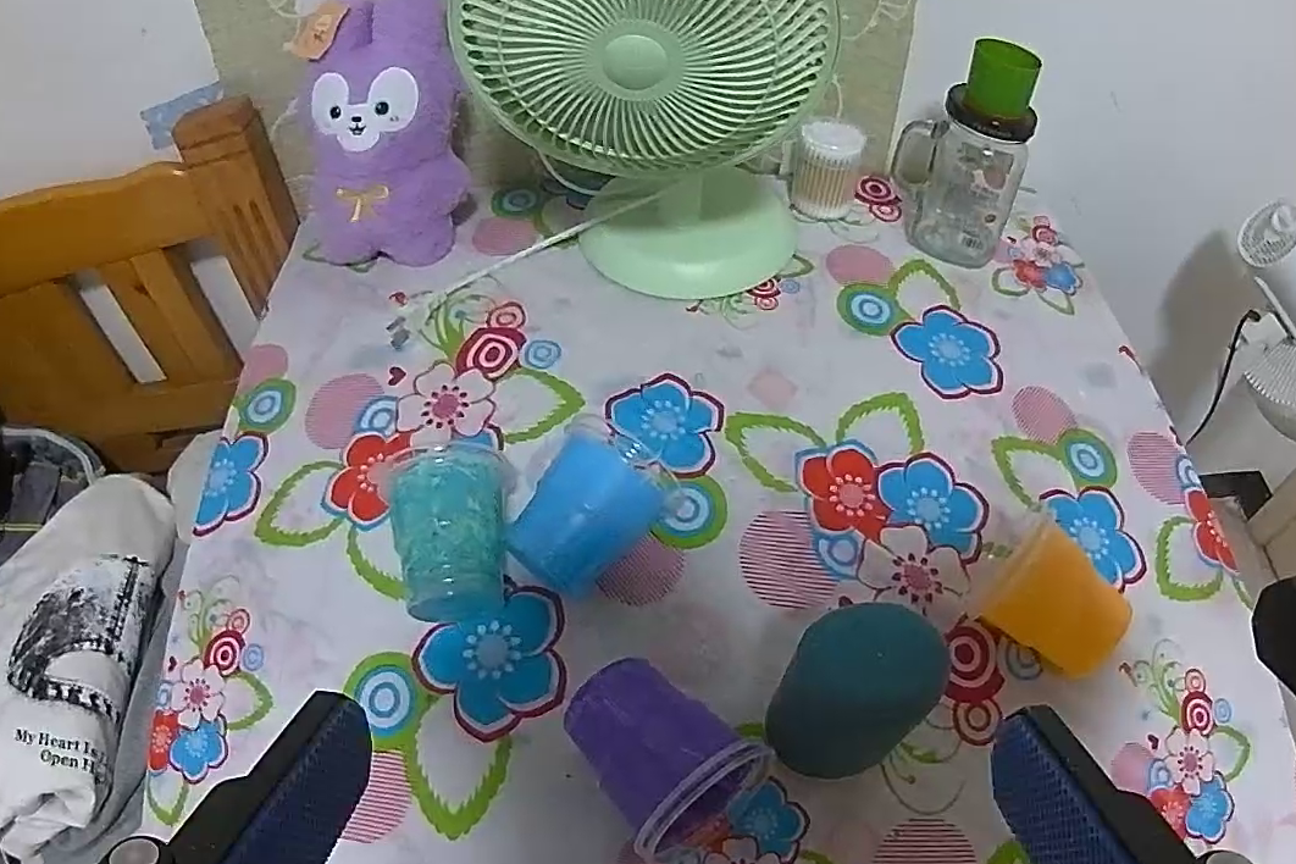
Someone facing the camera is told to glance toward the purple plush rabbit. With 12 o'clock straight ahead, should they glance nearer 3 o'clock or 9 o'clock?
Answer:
3 o'clock
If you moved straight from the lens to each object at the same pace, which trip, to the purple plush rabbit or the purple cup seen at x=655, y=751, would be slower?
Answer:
the purple plush rabbit
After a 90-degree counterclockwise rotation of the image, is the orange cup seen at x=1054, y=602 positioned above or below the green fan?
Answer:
above
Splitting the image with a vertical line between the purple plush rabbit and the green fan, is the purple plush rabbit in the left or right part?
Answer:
left
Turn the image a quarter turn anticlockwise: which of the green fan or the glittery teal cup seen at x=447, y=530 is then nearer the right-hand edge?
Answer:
the glittery teal cup
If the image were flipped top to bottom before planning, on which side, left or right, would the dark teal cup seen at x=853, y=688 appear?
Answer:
right
